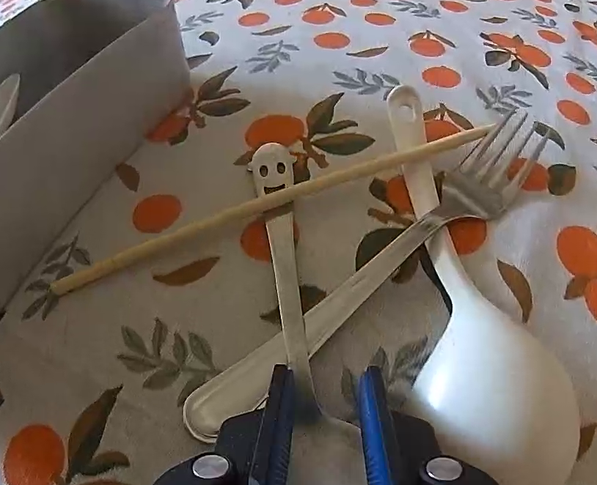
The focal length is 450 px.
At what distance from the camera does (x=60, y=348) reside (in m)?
0.142

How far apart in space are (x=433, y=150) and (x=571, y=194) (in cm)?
6.5

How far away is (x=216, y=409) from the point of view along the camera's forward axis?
0.412 ft

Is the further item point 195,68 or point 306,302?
point 195,68

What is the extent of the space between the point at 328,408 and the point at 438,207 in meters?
0.087

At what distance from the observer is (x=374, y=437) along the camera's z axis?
3.49 inches

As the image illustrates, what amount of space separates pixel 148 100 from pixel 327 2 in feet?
0.539

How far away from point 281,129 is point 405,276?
0.092m

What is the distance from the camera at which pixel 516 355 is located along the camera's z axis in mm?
108

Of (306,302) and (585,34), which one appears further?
(585,34)

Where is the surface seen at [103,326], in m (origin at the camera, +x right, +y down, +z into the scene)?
(-0.069, 0.028, 0.146)

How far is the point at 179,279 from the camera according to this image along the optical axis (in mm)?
156

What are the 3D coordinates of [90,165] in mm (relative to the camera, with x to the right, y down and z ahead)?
(-88, -33, 176)

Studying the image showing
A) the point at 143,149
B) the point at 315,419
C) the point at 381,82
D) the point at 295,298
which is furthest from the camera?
the point at 381,82

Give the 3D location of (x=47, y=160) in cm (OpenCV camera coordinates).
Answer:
(-9.7, -3.3, 15.3)

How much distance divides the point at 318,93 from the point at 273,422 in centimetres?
16.8

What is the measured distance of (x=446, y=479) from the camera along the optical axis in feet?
0.232

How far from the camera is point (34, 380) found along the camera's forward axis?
13.5 cm

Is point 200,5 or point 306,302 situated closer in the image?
point 306,302

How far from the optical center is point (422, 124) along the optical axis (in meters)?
0.192

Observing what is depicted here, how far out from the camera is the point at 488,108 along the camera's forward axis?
20.7 centimetres

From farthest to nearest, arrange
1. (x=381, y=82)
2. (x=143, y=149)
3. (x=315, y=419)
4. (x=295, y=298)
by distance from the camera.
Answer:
(x=381, y=82), (x=143, y=149), (x=295, y=298), (x=315, y=419)
